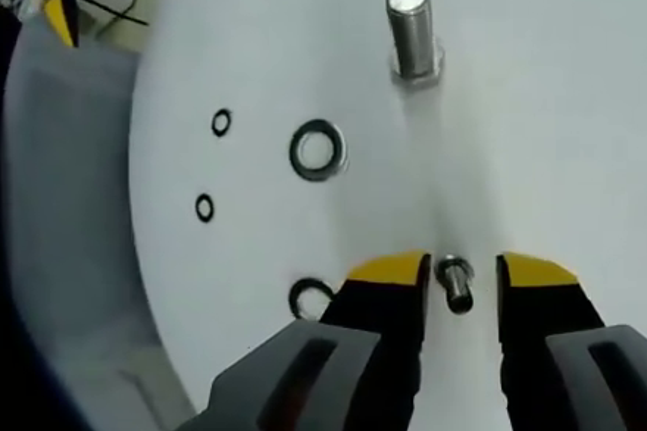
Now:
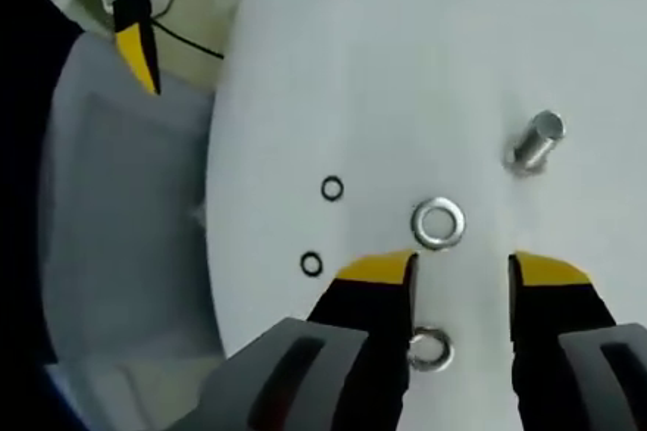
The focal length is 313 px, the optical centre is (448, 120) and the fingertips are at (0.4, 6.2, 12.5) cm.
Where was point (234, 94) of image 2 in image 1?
[159, 54]
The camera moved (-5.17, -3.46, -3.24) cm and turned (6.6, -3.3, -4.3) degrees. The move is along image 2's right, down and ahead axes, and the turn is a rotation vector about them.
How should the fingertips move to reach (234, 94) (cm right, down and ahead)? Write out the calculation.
Match in image 1: (159, 54)
Lens distortion: too large to triangulate
Depth by eye ~ 23.6 cm
Right of the camera ~ -19.4 cm
Down from the camera ~ -2.3 cm
Offset = (right, down, depth) - fingertips = (-19.4, -2.3, 23.6) - (0.4, 6.2, 12.5) = (-19.8, -8.5, 11.1) cm
Would closing now pinch that exact spot? no
